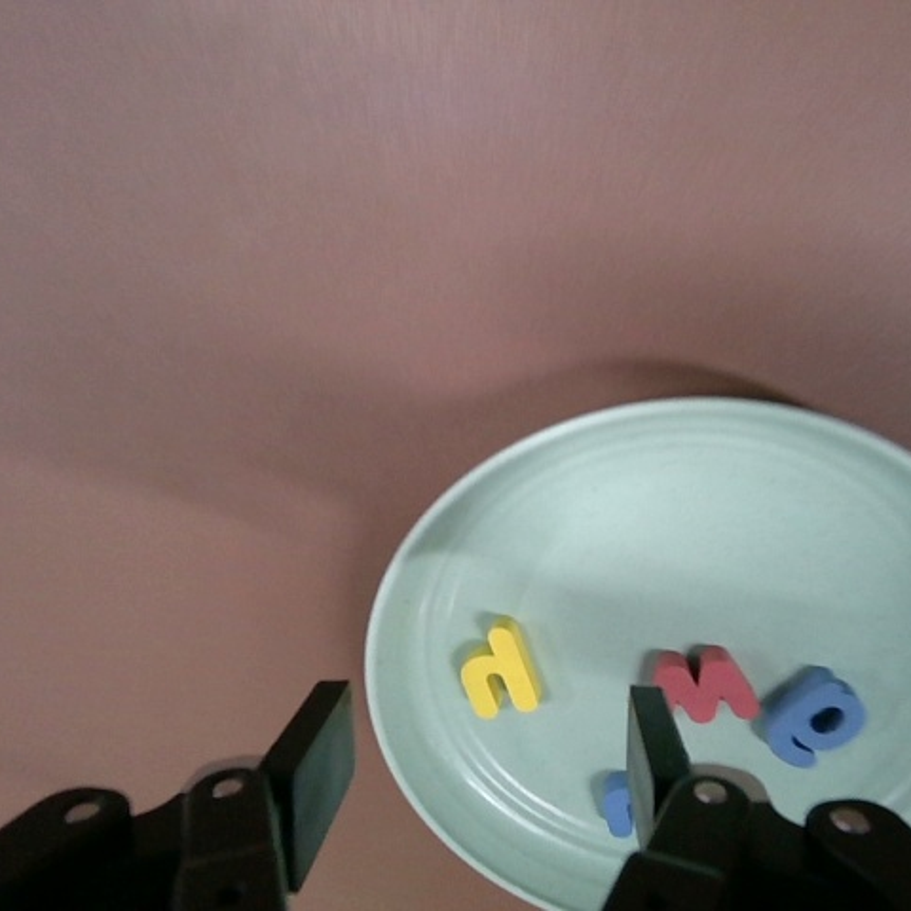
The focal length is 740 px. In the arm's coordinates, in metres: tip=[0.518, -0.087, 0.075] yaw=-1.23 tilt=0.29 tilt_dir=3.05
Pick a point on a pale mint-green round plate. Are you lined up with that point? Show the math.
Pale mint-green round plate: at (771, 532)
Spot straight below the gripper: (532, 574)
Offset right in the picture: about 0.073 m
Offset up in the picture: about 0.018 m
Picture right, in the arm's axes = (cos(yaw), sin(yaw)) = (cos(-1.23), sin(-1.23)) = (0.334, -0.942)
Picture up, in the arm's axes = (-sin(yaw), cos(yaw)) = (0.942, 0.334)
Move = offset right * picture right + offset up * picture up = 0.073 * (0.334, -0.942) + 0.018 * (0.942, 0.334) = (0.041, -0.063) m
New position = tip + move = (0.518, -0.087) + (0.041, -0.063) = (0.559, -0.150) m
Length of the move = sqrt(0.041^2 + (-0.063)^2) = 0.075 m
Lined up (within 0.02 m)? 0.075 >= 0.02, so no
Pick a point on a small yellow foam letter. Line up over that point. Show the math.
Small yellow foam letter: at (505, 663)
Spot straight below the gripper: (532, 574)
Offset right in the picture: about -0.008 m
Offset up in the picture: about -0.030 m
Picture right, in the arm's axes = (cos(yaw), sin(yaw)) = (cos(-1.23), sin(-1.23)) = (0.334, -0.942)
Picture up, in the arm's axes = (-sin(yaw), cos(yaw)) = (0.942, 0.334)
Move = offset right * picture right + offset up * picture up = -0.008 * (0.334, -0.942) + (-0.030) * (0.942, 0.334) = (-0.031, -0.002) m
New position = tip + move = (0.518, -0.087) + (-0.031, -0.002) = (0.487, -0.089) m
Length of the move = sqrt((-0.031)^2 + (-0.002)^2) = 0.031 m
Lined up to begin with (within 0.02 m)? 0.031 >= 0.02, so no
